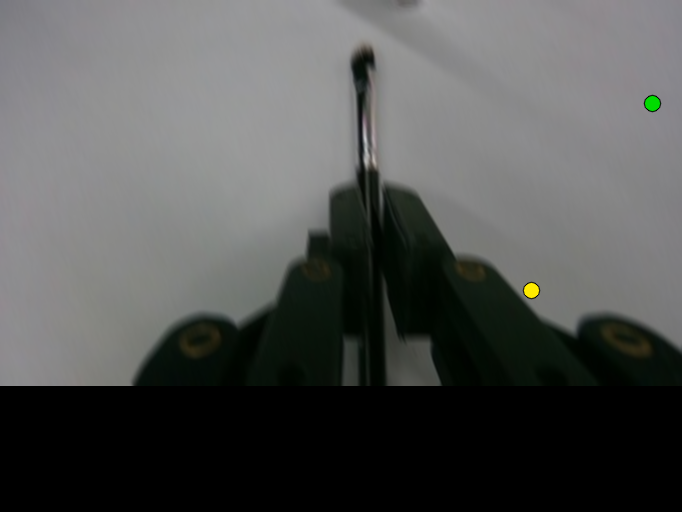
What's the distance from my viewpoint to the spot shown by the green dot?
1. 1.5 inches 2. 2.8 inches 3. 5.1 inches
3.
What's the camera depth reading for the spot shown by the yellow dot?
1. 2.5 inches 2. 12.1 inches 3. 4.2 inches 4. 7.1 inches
3.
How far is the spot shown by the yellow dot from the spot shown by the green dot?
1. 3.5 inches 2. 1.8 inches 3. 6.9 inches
1.
